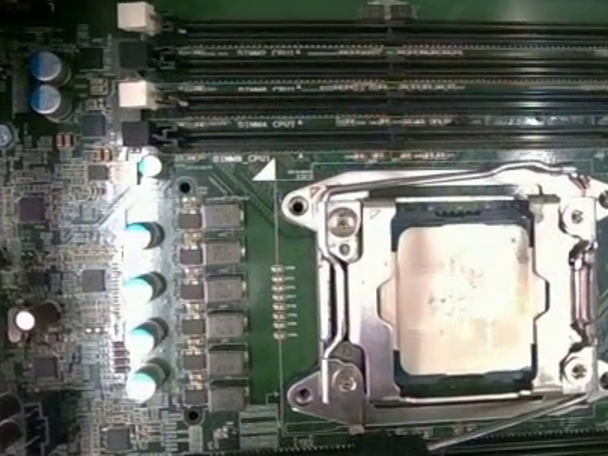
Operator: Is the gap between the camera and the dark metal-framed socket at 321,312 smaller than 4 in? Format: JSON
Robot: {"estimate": false}
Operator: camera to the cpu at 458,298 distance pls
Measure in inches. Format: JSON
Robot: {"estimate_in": 6.7}
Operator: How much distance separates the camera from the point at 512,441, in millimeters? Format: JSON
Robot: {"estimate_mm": 177}
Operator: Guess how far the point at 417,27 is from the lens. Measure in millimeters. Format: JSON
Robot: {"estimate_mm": 174}
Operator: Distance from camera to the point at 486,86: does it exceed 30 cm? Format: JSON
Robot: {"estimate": false}
